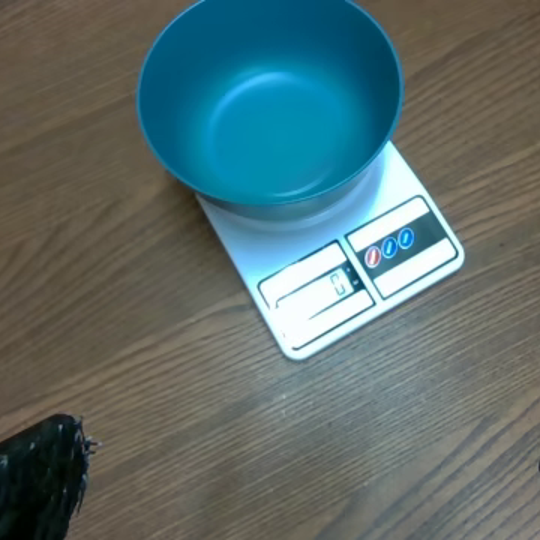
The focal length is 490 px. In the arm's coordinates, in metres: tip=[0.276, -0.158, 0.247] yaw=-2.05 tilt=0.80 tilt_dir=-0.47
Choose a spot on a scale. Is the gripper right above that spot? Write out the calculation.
Scale: at (336, 278)
Where the gripper would land: (321, 444)
Offset right in the image ≈ 0.009 m
Offset up in the image ≈ 0.113 m
Image right, in the arm's axes = (cos(yaw), sin(yaw)) = (cos(-2.05), sin(-2.05)) = (-0.461, -0.887)
Image up, in the arm's axes = (-sin(yaw), cos(yaw)) = (0.887, -0.461)
Move = offset right × image right + offset up × image up = 0.009 × (-0.461, -0.887) + 0.113 × (0.887, -0.461) = (0.096, -0.060) m
Target = tip + move = (0.276, -0.158) + (0.096, -0.060) = (0.372, -0.218) m
Distance to move = √(0.096² + (-0.060)²) = 0.113 m
Lined up (within 0.02 m)? 0.113 ≥ 0.02, so no
